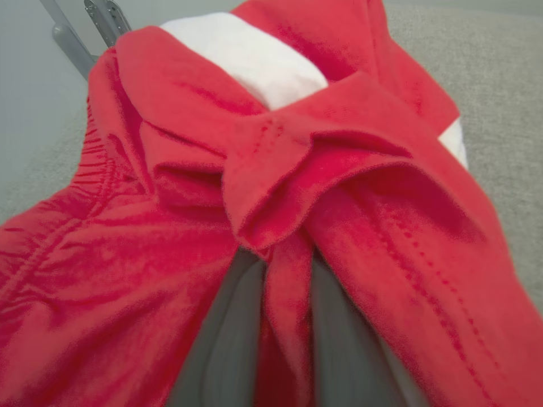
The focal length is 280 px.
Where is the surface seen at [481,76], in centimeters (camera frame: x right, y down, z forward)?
(7.7, -4.6, 9.5)

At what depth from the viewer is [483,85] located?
9.3 cm

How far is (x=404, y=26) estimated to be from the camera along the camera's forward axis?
118 mm

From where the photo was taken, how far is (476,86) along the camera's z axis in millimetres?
93

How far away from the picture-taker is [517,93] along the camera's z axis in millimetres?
89

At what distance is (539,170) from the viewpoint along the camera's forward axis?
0.073 metres

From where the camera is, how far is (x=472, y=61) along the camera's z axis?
0.100m

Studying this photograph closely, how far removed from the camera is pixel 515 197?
0.071 metres

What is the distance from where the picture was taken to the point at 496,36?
10.7 cm

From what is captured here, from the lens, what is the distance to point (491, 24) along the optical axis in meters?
0.112

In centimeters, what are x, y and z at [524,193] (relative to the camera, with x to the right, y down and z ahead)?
(6.9, -0.3, 7.1)
